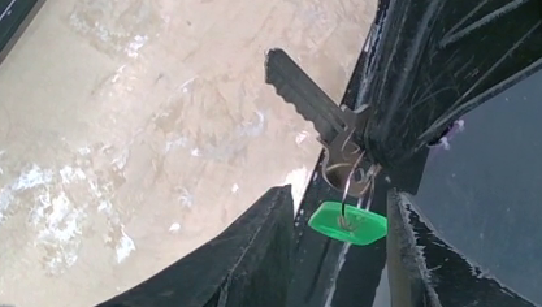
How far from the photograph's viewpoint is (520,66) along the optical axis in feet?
0.515

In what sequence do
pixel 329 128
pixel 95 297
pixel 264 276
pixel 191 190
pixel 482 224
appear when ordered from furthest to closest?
pixel 482 224
pixel 191 190
pixel 95 297
pixel 329 128
pixel 264 276

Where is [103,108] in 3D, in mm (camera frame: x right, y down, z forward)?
(-160, -45, 578)

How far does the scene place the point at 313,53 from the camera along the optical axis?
665mm

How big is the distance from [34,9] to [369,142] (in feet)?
1.702

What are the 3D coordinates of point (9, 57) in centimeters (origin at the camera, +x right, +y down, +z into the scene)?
(-24.1, -9.1, 56.4)

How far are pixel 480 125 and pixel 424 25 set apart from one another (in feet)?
2.010

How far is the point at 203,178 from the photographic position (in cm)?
59.1

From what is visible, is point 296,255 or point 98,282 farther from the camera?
point 296,255

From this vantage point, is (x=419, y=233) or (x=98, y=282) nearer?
(x=419, y=233)

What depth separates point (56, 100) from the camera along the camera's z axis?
56.7cm

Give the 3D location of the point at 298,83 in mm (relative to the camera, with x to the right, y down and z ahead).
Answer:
(7, -17, 135)

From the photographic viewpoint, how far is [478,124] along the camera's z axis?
705 millimetres

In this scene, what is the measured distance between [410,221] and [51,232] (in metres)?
0.481

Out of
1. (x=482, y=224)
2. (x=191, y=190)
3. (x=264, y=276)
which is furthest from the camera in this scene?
(x=482, y=224)

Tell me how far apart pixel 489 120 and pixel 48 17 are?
1.743 ft

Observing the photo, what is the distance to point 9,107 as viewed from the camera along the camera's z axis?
1.818ft

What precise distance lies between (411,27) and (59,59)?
19.64 inches

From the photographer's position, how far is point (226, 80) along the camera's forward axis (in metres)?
0.625

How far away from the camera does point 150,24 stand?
0.613 m

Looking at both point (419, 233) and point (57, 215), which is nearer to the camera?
point (419, 233)

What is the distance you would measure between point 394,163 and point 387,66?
2.7 cm

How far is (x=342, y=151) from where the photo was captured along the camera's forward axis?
0.147 metres
